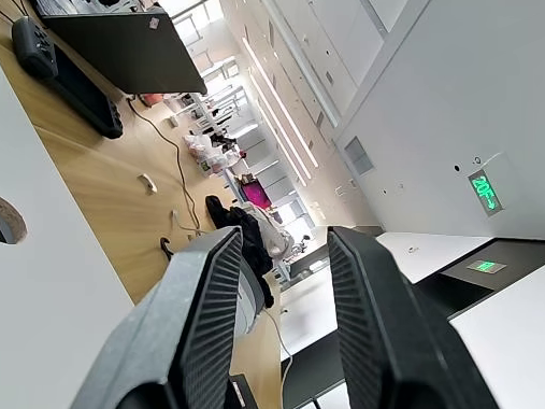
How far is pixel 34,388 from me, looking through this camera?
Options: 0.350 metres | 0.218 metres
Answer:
0.218 metres
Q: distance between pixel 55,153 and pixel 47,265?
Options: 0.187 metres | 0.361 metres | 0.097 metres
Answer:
0.187 metres
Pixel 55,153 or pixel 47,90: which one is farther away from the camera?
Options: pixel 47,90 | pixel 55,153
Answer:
pixel 47,90
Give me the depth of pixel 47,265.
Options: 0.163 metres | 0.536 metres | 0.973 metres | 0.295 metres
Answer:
0.295 metres
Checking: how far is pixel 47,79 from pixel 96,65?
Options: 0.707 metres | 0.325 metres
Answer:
0.325 metres
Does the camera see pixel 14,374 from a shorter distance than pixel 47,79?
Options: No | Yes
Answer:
Yes
